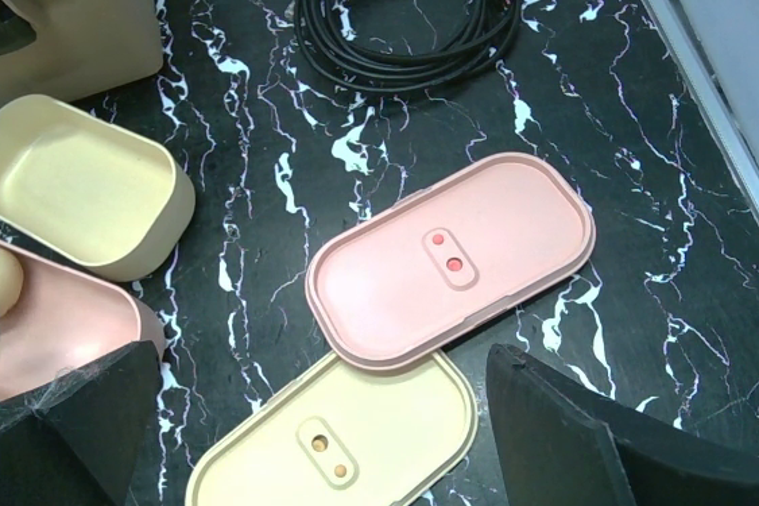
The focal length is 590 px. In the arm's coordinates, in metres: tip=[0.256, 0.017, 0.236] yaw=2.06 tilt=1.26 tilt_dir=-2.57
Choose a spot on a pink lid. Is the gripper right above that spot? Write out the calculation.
Pink lid: pixel (487, 236)
Going straight down, the gripper lands at: (414, 447)
Error right in the image ≈ 0.055 m
Error up in the image ≈ 0.131 m
Image right, in the arm's axes = (cos(yaw), sin(yaw)) = (cos(2.06), sin(2.06)) = (-0.470, 0.883)
Image up, in the arm's axes = (-sin(yaw), cos(yaw)) = (-0.883, -0.470)
Move = error right · image right + error up · image up = 0.055 · (-0.470, 0.883) + 0.131 · (-0.883, -0.470) = (-0.142, -0.013) m
New position = tip + move = (0.256, 0.017) + (-0.142, -0.013) = (0.114, 0.004) m
Length of the move = √((-0.142)² + (-0.013)²) = 0.143 m
Lined up (within 0.02 m)? 0.143 ≥ 0.02, so no
